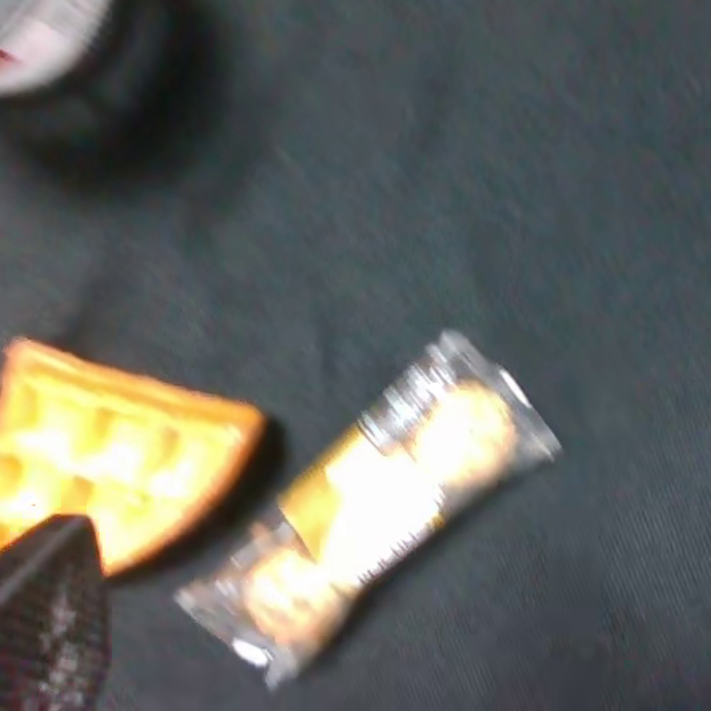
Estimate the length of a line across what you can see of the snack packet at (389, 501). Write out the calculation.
Actual size ≈ 13.6 cm
Endpoints: (237, 652), (513, 380)
Size in the image = √((513 - 237)² + (652 - 380)²) = 388 px
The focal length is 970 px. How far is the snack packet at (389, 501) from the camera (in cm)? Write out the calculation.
Depth = focal length · actual size / size in the image = 970 · 13.6 / 388 = 34.0 cm
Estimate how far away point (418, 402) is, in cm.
33.5
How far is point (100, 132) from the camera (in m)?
0.337
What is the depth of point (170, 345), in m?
0.348
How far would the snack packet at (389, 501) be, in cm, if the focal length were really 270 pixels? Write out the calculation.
Depth = focal length · actual size / size in the image = 270 · 13.6 / 388 = 9.5 cm
